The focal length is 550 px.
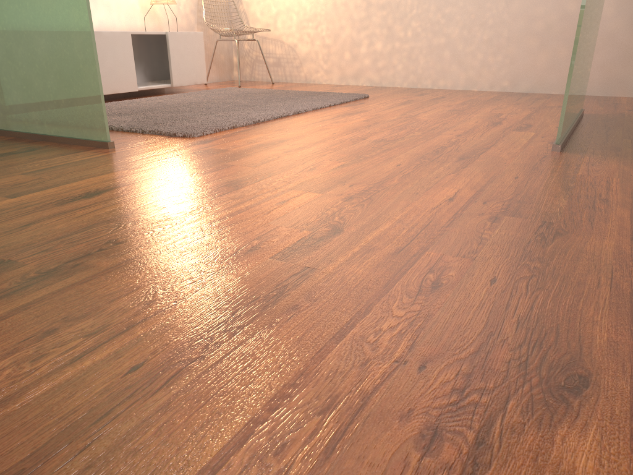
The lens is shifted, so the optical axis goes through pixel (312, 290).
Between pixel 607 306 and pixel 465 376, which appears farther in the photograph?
pixel 607 306

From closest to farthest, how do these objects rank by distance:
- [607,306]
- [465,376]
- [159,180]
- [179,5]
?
[465,376], [607,306], [159,180], [179,5]

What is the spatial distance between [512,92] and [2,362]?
453 centimetres

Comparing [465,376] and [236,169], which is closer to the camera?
[465,376]

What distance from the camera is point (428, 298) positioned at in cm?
95

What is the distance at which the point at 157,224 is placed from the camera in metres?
1.32

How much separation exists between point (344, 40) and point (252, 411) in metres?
4.92

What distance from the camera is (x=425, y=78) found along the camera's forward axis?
15.5 ft

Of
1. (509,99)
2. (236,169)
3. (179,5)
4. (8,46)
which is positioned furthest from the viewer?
(179,5)

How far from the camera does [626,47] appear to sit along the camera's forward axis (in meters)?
3.99

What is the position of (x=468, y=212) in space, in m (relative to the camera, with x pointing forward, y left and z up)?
(1.41, -0.41, 0.20)

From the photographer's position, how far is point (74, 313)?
898 millimetres

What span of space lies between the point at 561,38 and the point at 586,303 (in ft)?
13.2

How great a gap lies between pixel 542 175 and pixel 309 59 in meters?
3.90

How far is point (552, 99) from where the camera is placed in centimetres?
392

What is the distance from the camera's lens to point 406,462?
0.59 metres

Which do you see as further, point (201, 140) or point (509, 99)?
point (509, 99)

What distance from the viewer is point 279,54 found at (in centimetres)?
528

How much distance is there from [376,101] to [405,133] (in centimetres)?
135

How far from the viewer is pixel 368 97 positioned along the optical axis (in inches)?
160

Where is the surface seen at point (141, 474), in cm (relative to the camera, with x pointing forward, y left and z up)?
(57, 18, -19)

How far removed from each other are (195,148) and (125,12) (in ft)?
9.05

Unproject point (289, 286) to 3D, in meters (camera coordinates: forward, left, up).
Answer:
(0.99, 0.04, 0.01)
